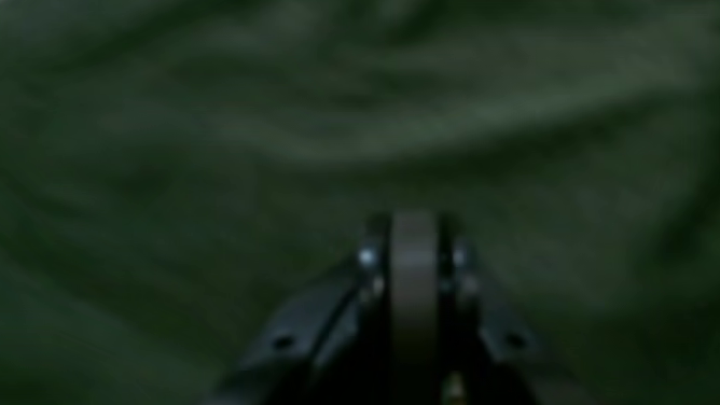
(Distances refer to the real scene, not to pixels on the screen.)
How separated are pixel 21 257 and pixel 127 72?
0.201ft

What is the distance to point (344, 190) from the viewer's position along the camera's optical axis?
0.176 metres

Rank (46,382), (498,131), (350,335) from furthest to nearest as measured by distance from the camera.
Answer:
(498,131) → (46,382) → (350,335)

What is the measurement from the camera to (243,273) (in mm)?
163

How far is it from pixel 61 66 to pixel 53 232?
0.048 meters

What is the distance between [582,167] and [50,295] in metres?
0.162

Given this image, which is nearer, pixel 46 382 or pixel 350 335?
pixel 350 335

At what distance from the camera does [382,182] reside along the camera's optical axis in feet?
0.590

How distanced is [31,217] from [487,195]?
0.424ft

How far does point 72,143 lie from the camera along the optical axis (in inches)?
6.73

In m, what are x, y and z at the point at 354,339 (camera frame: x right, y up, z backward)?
(-0.001, -0.021, -0.088)

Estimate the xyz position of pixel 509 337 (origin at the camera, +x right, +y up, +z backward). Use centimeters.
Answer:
(2.2, -2.0, -8.2)

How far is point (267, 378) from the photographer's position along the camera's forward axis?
7.5 cm

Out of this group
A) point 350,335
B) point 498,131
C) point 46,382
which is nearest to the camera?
point 350,335

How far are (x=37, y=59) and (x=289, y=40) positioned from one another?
7.1 centimetres

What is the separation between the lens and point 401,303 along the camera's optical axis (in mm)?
96

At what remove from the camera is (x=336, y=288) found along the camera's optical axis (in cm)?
9.7

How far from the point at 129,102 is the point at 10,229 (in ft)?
0.154

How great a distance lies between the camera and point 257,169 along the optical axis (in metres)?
0.174

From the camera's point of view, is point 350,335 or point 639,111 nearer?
point 350,335

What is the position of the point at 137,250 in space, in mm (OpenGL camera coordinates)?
(-59, -14, -163)

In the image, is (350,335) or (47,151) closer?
(350,335)

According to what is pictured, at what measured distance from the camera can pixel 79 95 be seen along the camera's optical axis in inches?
7.01
